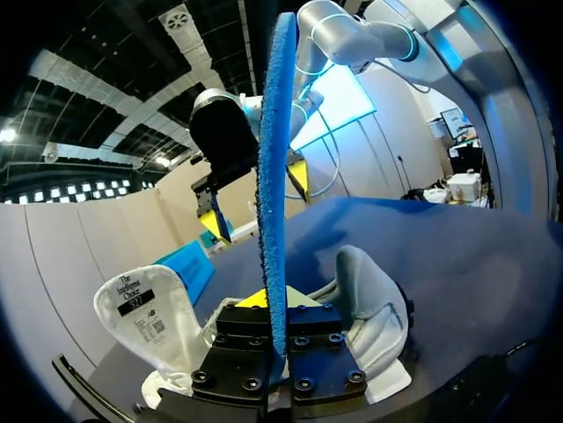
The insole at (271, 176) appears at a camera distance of 0.052 metres.
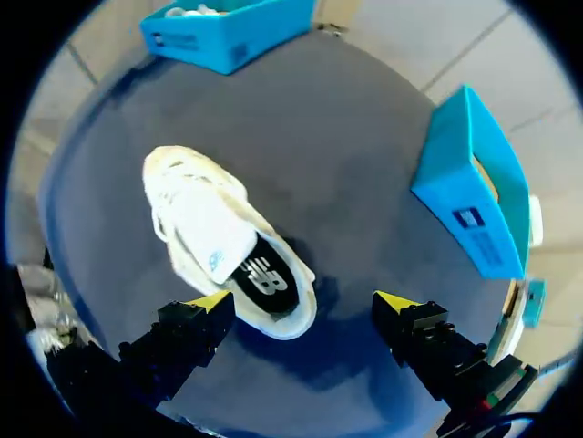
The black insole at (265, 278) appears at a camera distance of 0.208 metres.
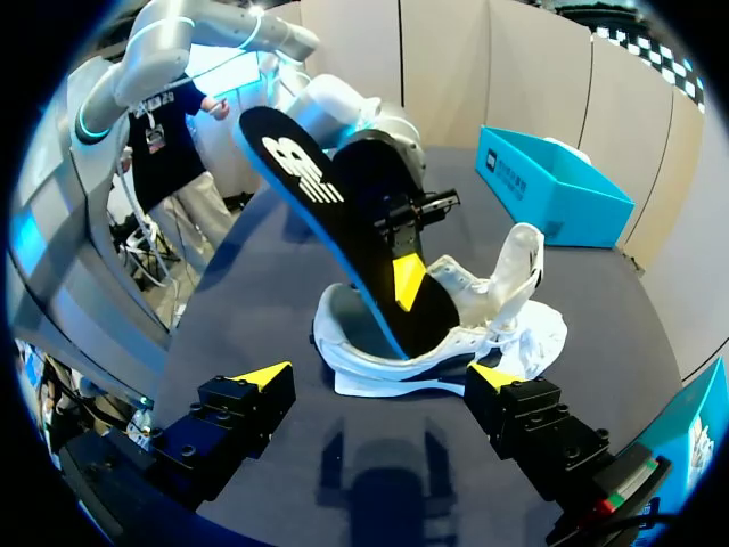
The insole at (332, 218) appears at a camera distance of 0.131 metres.
